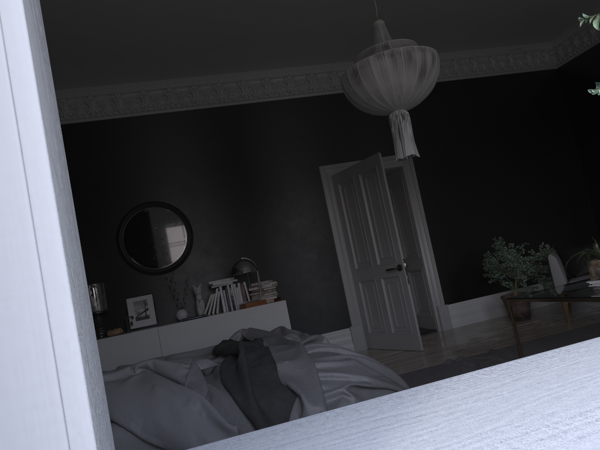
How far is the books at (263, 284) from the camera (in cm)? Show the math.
Edge pixels: (248, 285), (277, 283)
Physical size: about 35.4 cm
Size in pixels = sqrt((277 - 248)^2 + (285 - 283)^2) = 29 px
Focal length: about 520 px
Distance from the camera = focal length * physical size / size in pixels = 520 * 35.4 / 29 = 634.8 cm
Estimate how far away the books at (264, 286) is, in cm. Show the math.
Edge pixels: (248, 287), (277, 284)
Physical size: about 36.2 cm
Size in pixels = sqrt((277 - 248)^2 + (287 - 284)^2) = 29 px
Distance from the camera = focal length * physical size / size in pixels = 520 * 36.2 / 29 = 649.1 cm
